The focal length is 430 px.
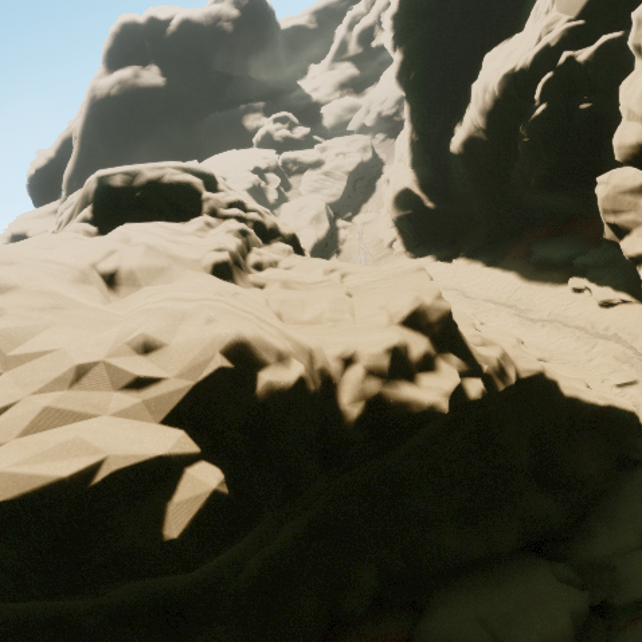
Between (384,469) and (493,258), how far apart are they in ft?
74.4

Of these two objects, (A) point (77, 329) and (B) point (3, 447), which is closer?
(B) point (3, 447)

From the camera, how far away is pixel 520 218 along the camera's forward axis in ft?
89.6

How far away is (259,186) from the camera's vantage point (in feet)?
148

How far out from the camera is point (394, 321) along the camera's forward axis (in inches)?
335

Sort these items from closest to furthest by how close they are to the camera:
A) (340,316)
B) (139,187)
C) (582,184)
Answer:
(340,316) → (139,187) → (582,184)

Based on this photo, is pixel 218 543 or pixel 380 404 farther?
pixel 380 404

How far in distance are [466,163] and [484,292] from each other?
8.20 meters

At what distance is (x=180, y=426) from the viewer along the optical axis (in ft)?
15.7

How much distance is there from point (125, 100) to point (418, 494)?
7766cm

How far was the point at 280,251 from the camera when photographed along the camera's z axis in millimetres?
11511

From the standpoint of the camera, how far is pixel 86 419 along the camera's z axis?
4.45 metres

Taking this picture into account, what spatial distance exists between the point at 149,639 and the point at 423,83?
32.4 metres

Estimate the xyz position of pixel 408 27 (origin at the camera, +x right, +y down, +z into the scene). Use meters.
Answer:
(6.31, -21.25, 29.68)

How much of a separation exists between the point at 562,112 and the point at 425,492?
56.6ft

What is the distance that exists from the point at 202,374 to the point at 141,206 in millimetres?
7415

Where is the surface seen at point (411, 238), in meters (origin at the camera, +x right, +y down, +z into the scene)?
(7.77, -7.29, 37.20)

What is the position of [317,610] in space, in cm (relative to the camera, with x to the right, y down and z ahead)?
(-10, 593, 942)

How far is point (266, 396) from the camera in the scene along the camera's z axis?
17.1ft

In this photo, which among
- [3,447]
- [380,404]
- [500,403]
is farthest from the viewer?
[500,403]

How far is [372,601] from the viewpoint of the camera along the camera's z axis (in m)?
9.55

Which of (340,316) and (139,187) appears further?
(139,187)

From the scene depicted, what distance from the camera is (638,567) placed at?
9.75 metres
